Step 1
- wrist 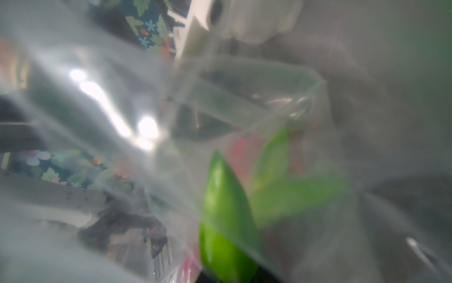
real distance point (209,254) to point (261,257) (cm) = 2.2
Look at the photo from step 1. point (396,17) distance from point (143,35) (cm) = 73.0
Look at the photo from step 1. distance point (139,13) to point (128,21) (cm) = 4.9
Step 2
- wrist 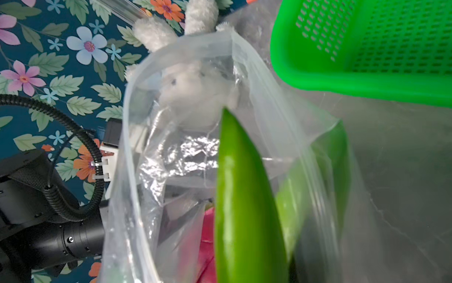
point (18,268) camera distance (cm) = 27.9
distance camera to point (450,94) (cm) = 12.9
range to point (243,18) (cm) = 49.6
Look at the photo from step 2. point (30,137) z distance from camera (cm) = 63.3
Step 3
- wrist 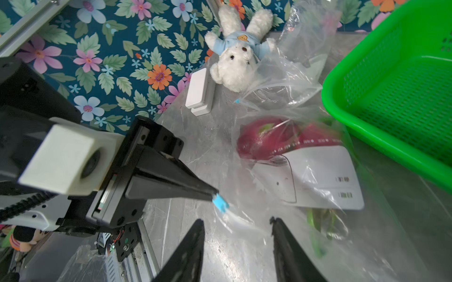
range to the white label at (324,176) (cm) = 19.2
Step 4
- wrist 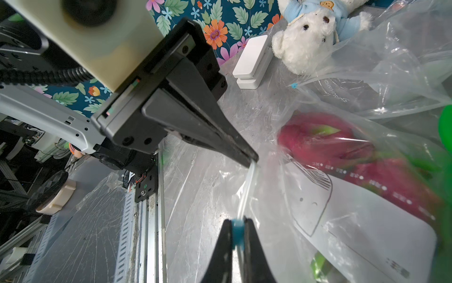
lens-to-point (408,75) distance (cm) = 18.2
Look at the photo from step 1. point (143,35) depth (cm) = 61.2
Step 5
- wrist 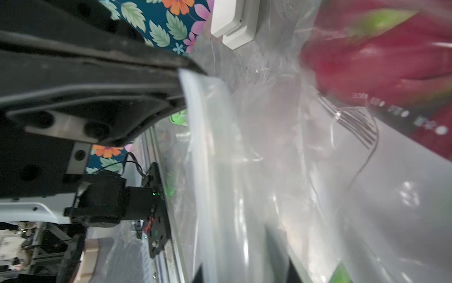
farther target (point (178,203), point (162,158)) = point (162,158)
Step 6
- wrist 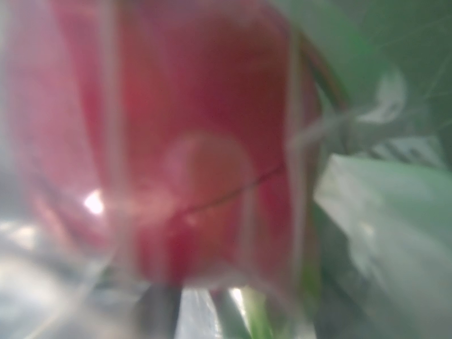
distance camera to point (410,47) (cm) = 7.3
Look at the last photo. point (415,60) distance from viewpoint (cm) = 7.2
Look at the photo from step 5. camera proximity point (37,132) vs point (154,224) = point (37,132)
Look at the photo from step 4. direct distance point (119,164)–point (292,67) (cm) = 48.3
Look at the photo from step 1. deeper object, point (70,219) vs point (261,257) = point (70,219)
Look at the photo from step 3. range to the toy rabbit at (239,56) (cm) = 42.0
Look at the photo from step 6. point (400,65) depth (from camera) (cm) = 7.5
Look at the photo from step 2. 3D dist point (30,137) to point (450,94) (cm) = 76.3
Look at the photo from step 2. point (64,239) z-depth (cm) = 28.9
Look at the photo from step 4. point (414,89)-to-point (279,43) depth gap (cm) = 17.7
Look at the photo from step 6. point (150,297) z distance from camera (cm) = 7.5
